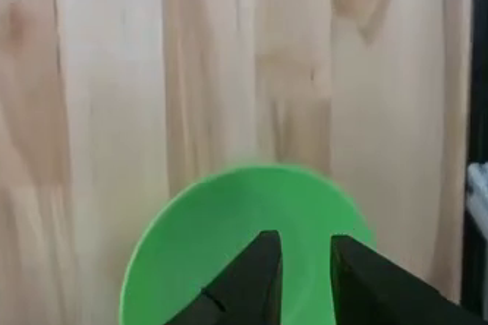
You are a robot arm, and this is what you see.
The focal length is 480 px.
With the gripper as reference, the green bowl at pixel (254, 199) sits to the left.
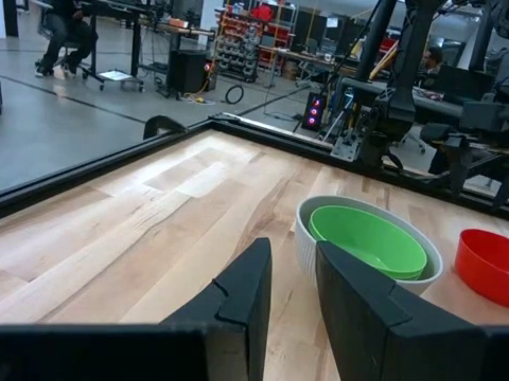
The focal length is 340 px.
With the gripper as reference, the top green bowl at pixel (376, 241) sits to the right.
